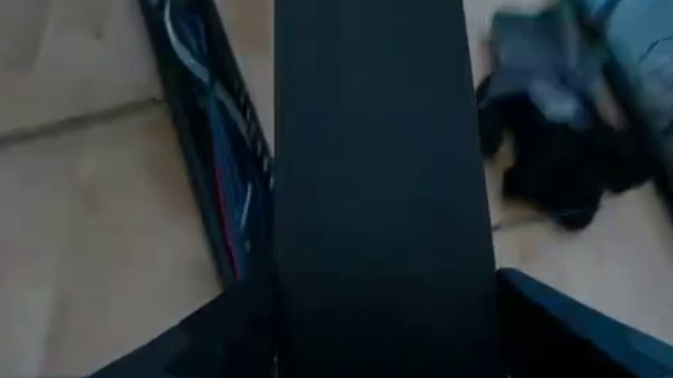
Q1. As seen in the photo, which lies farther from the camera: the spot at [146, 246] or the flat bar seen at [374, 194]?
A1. the spot at [146, 246]

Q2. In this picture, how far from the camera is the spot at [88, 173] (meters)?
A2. 0.317 meters

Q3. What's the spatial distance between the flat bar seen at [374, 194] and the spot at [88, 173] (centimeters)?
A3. 28.1 centimeters

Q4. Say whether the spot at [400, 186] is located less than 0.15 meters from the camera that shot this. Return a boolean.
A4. true

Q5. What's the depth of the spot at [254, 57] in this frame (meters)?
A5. 0.413 meters

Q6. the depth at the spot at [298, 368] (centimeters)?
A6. 9.0 centimeters

